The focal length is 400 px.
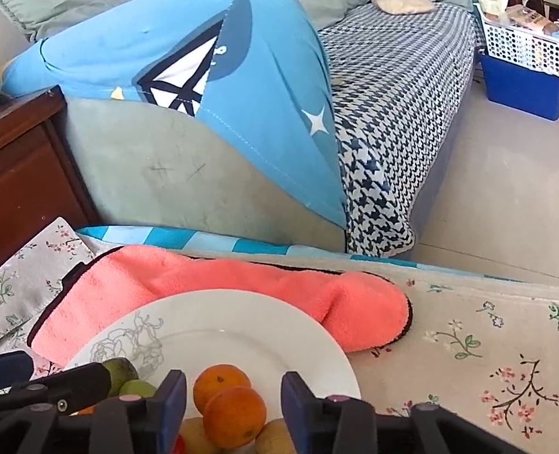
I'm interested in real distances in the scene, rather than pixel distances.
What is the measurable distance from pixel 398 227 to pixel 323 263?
0.599 feet

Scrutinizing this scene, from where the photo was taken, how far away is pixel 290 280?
28.1 cm

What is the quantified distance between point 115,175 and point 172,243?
11.4 centimetres

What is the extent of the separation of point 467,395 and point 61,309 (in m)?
0.304

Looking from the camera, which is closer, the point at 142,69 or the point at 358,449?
the point at 358,449

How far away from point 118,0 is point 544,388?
33.77 inches

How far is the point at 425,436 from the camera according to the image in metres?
0.071

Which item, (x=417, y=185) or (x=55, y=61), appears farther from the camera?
(x=417, y=185)

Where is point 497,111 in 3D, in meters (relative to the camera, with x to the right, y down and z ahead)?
(0.866, -0.479, 1.396)

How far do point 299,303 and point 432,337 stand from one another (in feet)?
0.305

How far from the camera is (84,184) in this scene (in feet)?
1.560

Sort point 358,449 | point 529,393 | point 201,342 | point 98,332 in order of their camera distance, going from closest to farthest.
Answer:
point 358,449, point 529,393, point 201,342, point 98,332

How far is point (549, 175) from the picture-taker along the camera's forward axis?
99.8 cm

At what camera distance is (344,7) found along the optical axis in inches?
48.44

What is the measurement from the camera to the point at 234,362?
242 millimetres

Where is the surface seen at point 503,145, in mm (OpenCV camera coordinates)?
(739, -288, 1174)

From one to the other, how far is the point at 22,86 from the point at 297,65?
0.367 metres

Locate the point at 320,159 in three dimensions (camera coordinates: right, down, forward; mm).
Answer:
(33, -54, 320)

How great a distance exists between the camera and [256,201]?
35.9cm

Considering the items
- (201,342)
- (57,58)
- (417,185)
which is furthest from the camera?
(417,185)

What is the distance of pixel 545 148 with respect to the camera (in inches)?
44.24

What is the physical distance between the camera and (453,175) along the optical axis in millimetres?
1068

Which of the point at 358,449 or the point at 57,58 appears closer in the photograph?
the point at 358,449
